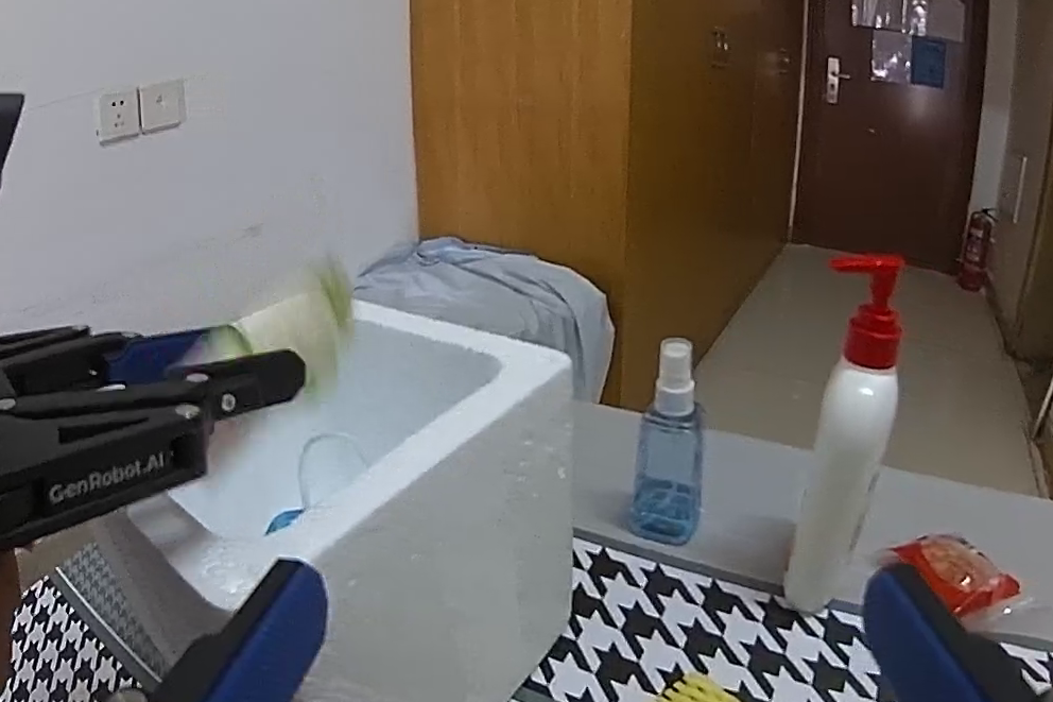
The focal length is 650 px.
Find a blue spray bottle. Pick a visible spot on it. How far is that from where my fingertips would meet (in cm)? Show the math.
Where the fingertips would meet: pixel (598, 558), depth ≈ 12.9 cm
Blue spray bottle: pixel (672, 429), depth ≈ 37.0 cm
Forward = object depth - fingertip depth = 37.0 - 12.9 = 24.1 cm
Right of the fingertips ≈ 4.4 cm
Down from the fingertips ≈ -0.8 cm
Distance = √(forward² + right² + down²) = √(24.1² + 4.4² + (-0.8)²) = 24.5 cm
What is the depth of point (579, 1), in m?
1.222
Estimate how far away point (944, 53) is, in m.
2.836
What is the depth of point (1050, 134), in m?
2.005
